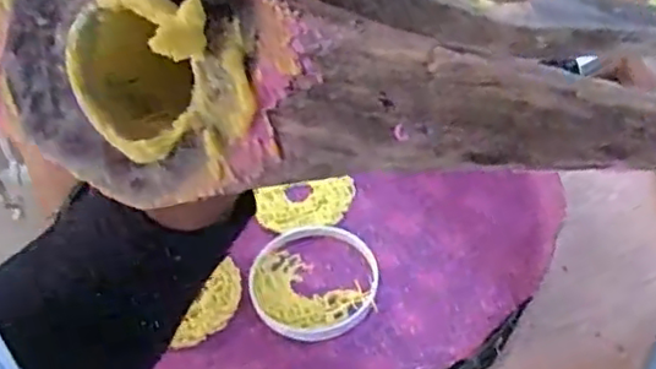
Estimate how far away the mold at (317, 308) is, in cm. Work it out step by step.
Endpoints: (247, 284), (379, 284)
Actual span ≈ 9.3 cm
Span in pixels = 379 − 247 = 132 px
Focal length ≈ 740 px
Distance from the camera = focal length × actual span / span in pixels = 740 × 9.3 / 132 = 52.1 cm
